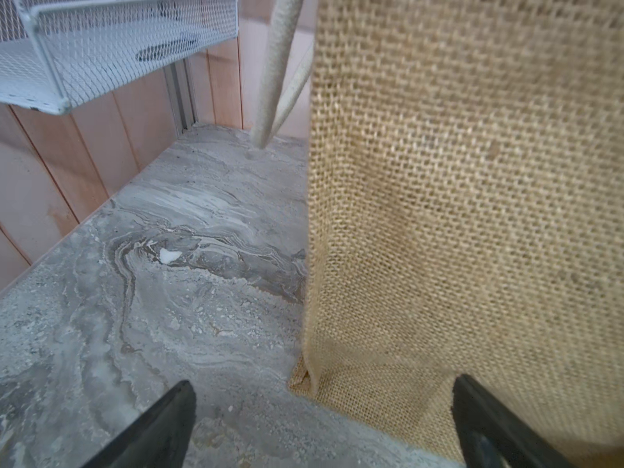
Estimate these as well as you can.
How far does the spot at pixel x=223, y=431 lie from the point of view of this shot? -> Maybe 16.9 cm.
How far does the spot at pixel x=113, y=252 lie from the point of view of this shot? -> Maybe 26.6 cm.
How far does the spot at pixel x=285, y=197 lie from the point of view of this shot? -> Maybe 35.5 cm.
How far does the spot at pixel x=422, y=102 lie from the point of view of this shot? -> Maybe 6.5 cm.
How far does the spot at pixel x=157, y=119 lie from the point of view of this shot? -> Maybe 44.8 cm.
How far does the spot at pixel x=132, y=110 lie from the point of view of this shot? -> Maybe 40.0 cm.
